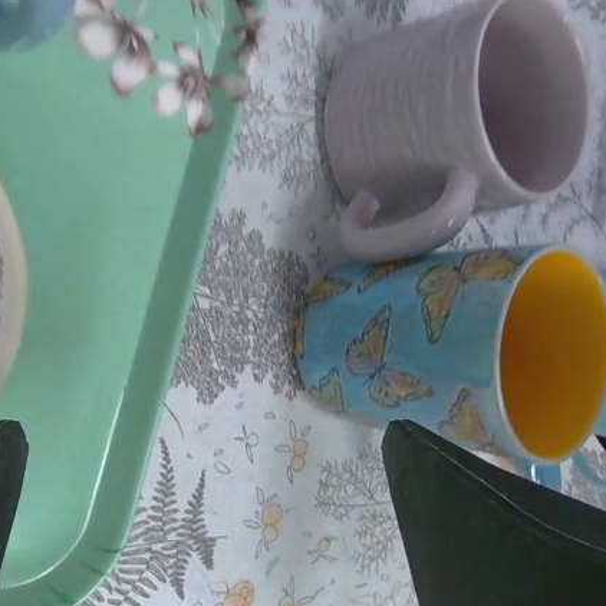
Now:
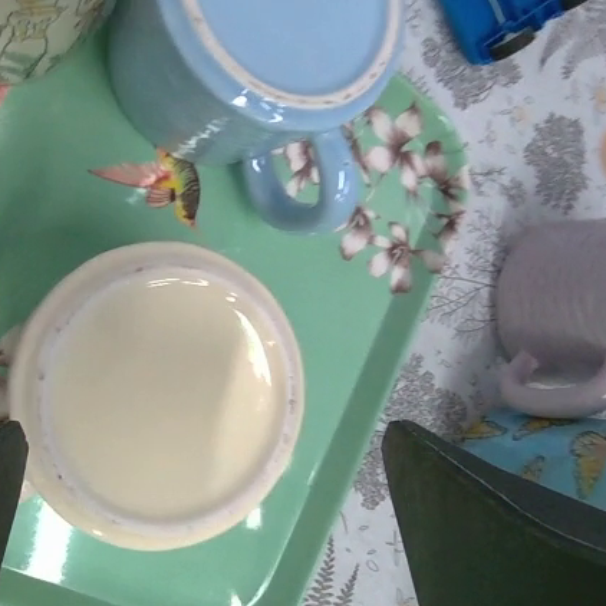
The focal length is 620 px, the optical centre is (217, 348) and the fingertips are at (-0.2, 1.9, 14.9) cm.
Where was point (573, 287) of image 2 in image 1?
[403, 99]
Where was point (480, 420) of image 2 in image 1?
[323, 278]
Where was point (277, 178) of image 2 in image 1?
out of view
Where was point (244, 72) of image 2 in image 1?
out of view
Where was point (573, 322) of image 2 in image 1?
[407, 141]
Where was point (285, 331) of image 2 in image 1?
out of view
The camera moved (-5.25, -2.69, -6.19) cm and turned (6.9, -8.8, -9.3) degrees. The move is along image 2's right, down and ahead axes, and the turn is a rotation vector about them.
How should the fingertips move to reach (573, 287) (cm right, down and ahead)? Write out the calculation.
In image 1: (403, 99)
Lens distortion: small
Without the rotation = (403, 99) rotated by (-6.9, 8.8, 9.3) degrees = (537, 210)
Shift in y = 210 - 287 = -77 px
Pixels from centre = 210 - 348 = -138 px
Depth = (focal length * move down - pixels from centre * move ahead) / shift = (620 * (-2.69) - (-138) * (-6.19)) / (-77) = (-1667.8 - 854.22) / (-77) = -2522.02 / (-77) = 32.8 cm
Right of the camera ≈ 19.1 cm
Down from the camera ≈ -3.2 cm
From the fingertips = (right, down, depth) - fingertips = (19.1, -3.2, 32.8) - (-0.2, 1.9, 14.9) = (19.3, -5.1, 17.9) cm
Between the fingers? no
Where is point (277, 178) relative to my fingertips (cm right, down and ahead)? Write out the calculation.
In image 1: out of view, so can't triangulate
Estimated depth ≈ 28.4 cm
Right of the camera = (x - centre x) * depth / focal length = (277 - 217) * 28.4 / 620 = 2.7 cm
Down from the camera = (y - centre y) * depth / focal length = (178 - 348) * 28.4 / 620 = -7.8 cm
From the fingertips = (right, down, depth) - fingertips = (2.7, -7.8, 28.4) - (-0.2, 1.9, 14.9) = (2.9, -9.7, 13.5) cm
Between the fingers? no
